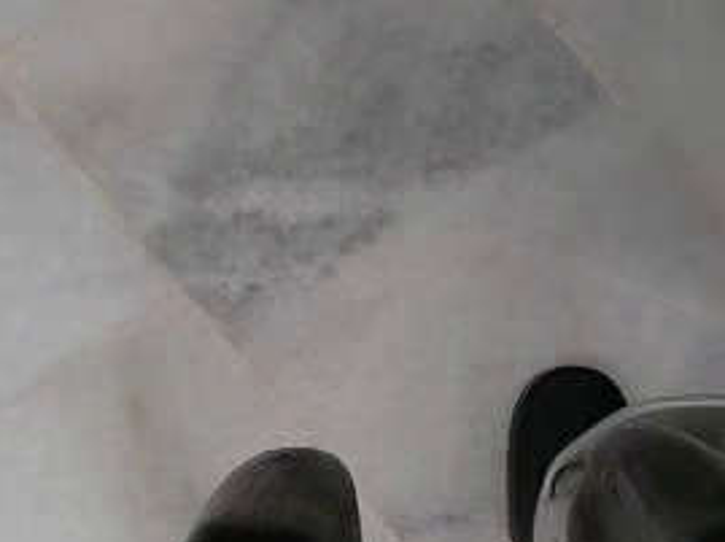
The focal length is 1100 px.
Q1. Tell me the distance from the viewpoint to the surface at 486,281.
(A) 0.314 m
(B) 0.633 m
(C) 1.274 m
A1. (B)

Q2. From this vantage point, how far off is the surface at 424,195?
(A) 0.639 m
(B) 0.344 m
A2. (A)

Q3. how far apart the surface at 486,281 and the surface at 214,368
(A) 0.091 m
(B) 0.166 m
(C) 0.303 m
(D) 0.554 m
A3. (B)

